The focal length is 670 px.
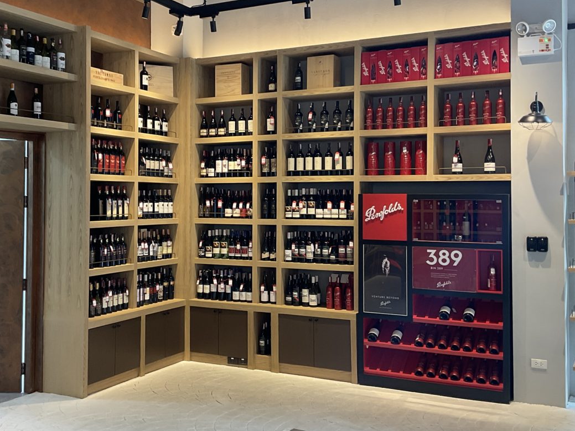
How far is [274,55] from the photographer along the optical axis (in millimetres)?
6831

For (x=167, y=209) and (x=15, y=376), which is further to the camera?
(x=167, y=209)

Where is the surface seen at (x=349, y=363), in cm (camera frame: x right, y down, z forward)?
(58, 139, 645)

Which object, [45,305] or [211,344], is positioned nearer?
[45,305]

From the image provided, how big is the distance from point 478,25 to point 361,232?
7.27ft

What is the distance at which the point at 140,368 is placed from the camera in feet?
21.4

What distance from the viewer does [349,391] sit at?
6183 millimetres

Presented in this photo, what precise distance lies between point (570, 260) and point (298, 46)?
331 centimetres

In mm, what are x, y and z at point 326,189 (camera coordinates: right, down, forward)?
(394, -269, 6933)

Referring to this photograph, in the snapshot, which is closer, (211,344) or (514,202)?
(514,202)

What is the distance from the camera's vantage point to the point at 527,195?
5.83 meters

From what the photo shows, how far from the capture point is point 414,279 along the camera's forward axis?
6.22 metres

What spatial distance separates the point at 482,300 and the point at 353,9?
3158mm

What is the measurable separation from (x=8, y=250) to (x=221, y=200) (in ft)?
7.33

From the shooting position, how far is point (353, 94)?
258 inches

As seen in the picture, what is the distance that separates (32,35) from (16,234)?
1765 mm

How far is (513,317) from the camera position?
19.3ft

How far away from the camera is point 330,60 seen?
21.7 feet

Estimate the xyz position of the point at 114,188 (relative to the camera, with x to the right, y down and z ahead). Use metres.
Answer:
(-1.68, -0.26, 6.45)

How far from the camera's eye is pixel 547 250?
18.9 feet

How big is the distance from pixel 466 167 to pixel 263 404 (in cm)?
282
